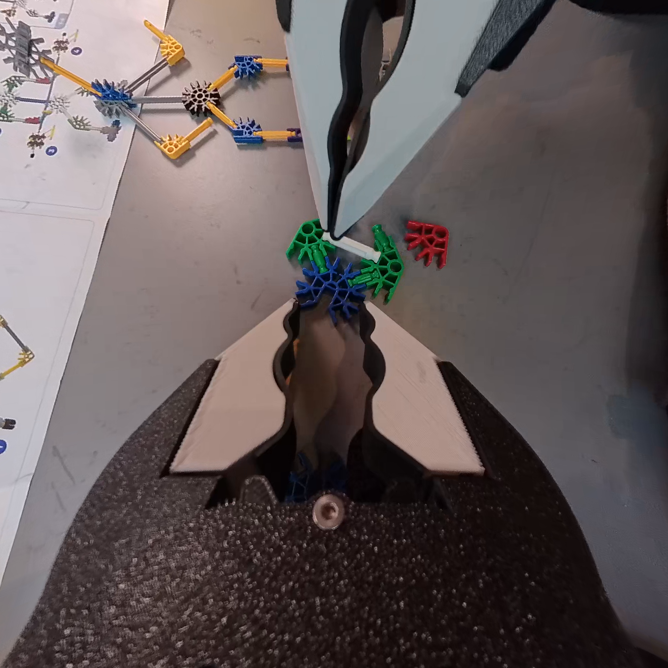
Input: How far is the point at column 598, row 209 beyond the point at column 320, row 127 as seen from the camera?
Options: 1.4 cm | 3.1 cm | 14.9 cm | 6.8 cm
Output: 6.8 cm
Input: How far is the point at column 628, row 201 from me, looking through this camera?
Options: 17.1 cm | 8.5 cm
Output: 17.1 cm
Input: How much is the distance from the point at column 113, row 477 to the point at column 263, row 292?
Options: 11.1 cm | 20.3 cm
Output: 11.1 cm
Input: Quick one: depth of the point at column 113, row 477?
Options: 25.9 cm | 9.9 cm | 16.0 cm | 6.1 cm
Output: 6.1 cm
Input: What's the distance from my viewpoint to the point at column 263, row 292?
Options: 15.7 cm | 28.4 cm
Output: 15.7 cm
